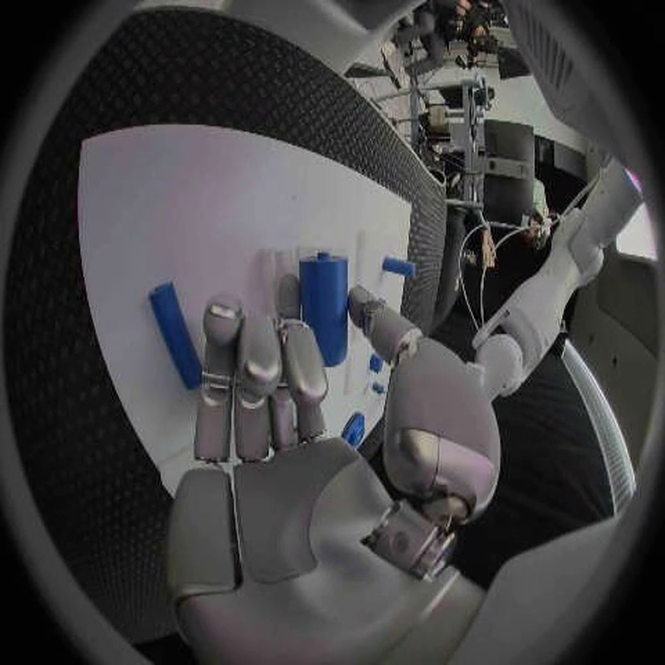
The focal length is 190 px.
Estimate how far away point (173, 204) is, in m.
0.07
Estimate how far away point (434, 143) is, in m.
0.84
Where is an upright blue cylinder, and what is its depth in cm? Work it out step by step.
Position in the image: (322, 306)
Opposite edges: (301, 309), (347, 309)
Size in pixels = 347 - 301 = 46 px
Physical size ≈ 3.2 cm
Distance from the camera = focal length * physical size / size in pixels = 190 * 3.2 / 46 = 13.2 cm
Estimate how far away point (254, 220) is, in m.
0.11
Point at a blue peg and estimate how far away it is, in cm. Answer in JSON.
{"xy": [176, 334], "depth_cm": 7.9}
